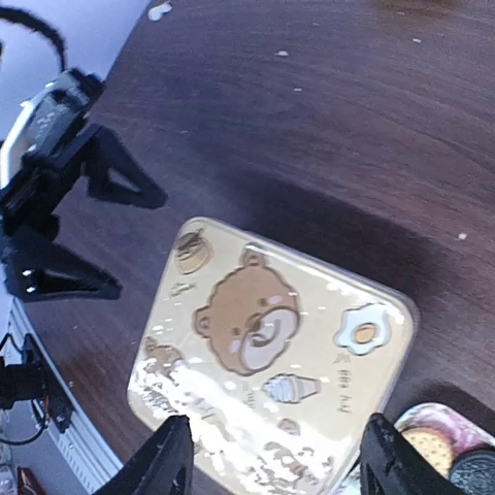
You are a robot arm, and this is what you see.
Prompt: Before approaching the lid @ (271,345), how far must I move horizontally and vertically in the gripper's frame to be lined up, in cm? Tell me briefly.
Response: It's 0.1 centimeters left and 6.0 centimeters down.

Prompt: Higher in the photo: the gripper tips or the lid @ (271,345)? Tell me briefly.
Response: The lid @ (271,345) is higher in the photo.

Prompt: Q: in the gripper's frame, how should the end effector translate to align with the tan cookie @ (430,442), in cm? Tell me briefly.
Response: That's 11.0 centimeters right and 11.8 centimeters down.

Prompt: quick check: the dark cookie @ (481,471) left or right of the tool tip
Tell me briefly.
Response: I'm going with right.

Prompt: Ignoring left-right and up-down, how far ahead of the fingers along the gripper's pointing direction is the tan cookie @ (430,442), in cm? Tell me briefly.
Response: 6.5 centimeters or so.

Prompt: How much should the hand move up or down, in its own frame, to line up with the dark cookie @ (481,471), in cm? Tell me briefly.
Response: Just 12.4 centimeters down.

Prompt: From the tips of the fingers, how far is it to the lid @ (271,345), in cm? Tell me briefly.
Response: I estimate 12.7 centimeters.

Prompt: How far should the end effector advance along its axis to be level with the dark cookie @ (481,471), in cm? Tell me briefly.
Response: It's 3.5 centimeters.

